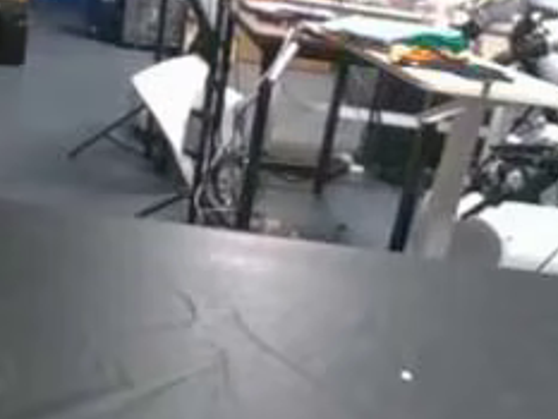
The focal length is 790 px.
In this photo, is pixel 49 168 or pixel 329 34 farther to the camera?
pixel 49 168

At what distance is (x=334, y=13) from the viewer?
112.95 inches

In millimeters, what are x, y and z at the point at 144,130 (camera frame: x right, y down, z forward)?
(-663, -381, 3861)

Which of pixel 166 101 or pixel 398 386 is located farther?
pixel 166 101

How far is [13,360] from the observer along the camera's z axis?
394 mm

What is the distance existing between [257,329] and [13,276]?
158 mm

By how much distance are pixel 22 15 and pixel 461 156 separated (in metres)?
4.236

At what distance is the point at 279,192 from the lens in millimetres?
3434

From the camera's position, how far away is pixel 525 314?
1.887 ft

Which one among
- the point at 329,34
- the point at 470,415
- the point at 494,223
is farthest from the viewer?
the point at 494,223

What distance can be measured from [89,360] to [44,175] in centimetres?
286.4

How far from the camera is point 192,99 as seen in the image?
3.438 m

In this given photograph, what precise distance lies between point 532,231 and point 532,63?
558mm

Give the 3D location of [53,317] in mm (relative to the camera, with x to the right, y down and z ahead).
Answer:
(-131, 62, 443)

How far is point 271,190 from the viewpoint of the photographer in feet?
11.335

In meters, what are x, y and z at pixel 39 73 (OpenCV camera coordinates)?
(-1.511, -0.855, 4.918)

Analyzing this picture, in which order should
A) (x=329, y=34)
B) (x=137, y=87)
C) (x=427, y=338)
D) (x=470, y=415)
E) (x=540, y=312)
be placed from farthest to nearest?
(x=137, y=87) > (x=329, y=34) > (x=540, y=312) > (x=427, y=338) > (x=470, y=415)

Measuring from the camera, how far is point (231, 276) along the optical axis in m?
0.543

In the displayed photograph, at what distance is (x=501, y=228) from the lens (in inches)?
109.31

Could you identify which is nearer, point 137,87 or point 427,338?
point 427,338

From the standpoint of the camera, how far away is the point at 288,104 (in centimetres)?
409.3

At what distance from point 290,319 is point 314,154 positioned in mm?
3409

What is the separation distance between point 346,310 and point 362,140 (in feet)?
11.955
